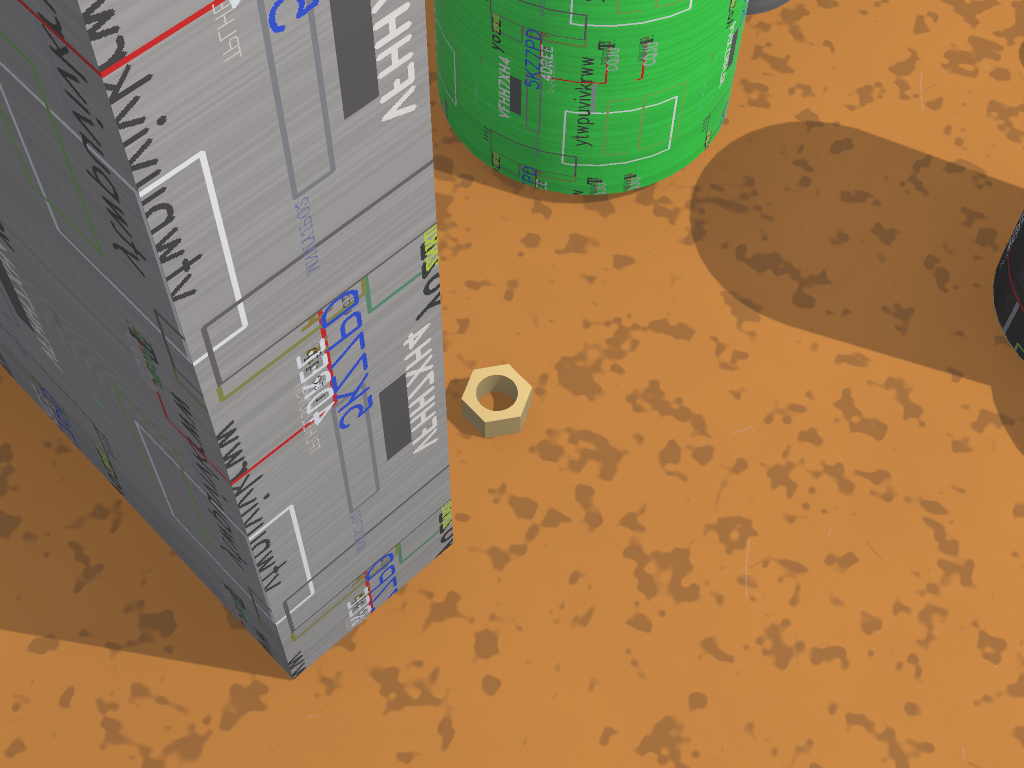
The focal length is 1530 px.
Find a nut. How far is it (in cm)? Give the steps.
Pixel: (496, 383)
Edge pixels: (462, 406), (531, 395)
Apparent size = √((531 - 462)² + (406 - 395)²) = 70 px
Actual size ≈ 1.8 cm
Distance from the camera = focal length × actual size / apparent size = 1530 × 1.8 / 70 = 39.3 cm
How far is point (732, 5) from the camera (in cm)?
39.2
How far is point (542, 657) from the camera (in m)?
0.366
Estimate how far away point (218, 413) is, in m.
0.257
